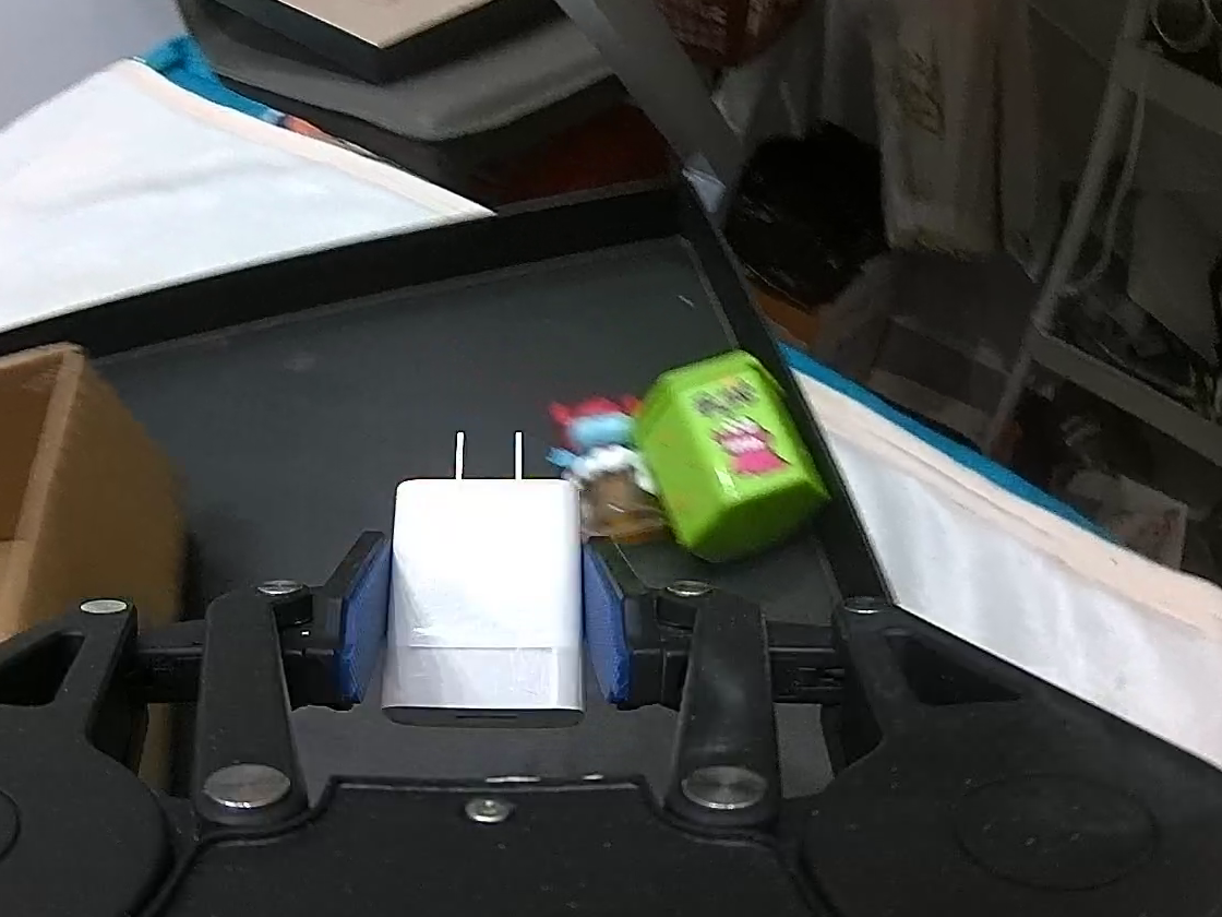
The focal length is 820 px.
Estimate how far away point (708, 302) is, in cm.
34.9
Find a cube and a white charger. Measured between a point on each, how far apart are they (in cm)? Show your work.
Cube: pixel (727, 471), depth: about 23.9 cm
White charger: pixel (484, 597), depth: about 12.6 cm
Difference across the image: about 7.3 cm
Depth difference = 23.9 - 12.6 = 11.3 cm
Distance = sqrt(difference across the image^2 + depth difference^2) = sqrt(7.3^2 + 11.3^2) = 13.5 cm
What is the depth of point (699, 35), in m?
0.545
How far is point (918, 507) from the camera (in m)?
0.259
